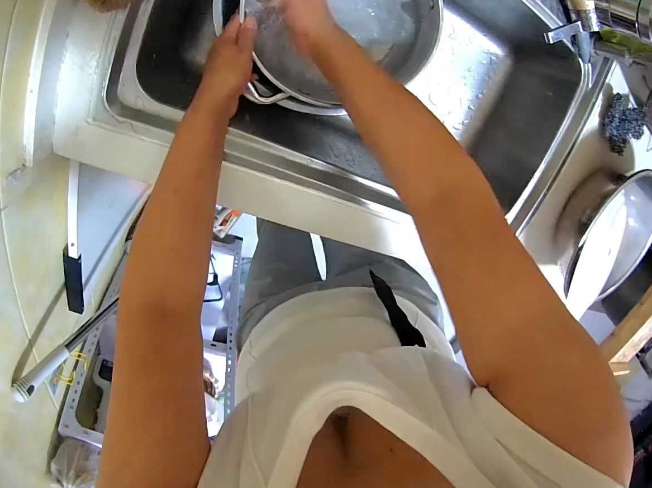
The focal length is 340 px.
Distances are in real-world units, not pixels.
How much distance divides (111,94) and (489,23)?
58.1 centimetres

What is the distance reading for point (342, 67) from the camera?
0.329 meters

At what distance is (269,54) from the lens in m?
0.407

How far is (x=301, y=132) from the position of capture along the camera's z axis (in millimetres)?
493

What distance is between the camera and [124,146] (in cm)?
33.8

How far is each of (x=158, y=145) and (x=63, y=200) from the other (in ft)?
0.687

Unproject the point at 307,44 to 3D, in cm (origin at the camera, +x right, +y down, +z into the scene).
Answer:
(-2.1, -22.6, 34.3)

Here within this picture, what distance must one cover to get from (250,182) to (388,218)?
0.596ft

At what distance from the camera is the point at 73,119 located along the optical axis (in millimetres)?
304

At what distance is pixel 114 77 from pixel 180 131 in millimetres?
119

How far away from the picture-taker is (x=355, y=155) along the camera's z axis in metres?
0.466

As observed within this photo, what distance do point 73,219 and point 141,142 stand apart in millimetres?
218

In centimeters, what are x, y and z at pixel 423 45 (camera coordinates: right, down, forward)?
(13.6, -26.9, 39.9)

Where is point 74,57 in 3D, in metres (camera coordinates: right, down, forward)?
(-0.282, -0.201, 0.263)

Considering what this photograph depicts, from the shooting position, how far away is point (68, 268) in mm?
478

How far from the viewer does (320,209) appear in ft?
1.391

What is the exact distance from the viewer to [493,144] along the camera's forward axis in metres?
0.577
